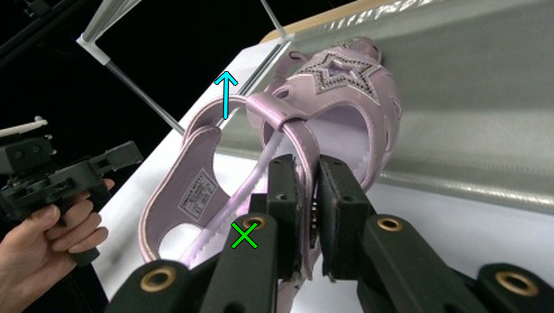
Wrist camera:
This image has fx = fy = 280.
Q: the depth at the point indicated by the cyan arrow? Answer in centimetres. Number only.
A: 58.4
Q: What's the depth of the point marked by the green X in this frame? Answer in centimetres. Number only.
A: 6.6
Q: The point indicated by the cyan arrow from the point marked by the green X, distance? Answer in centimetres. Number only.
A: 56.0
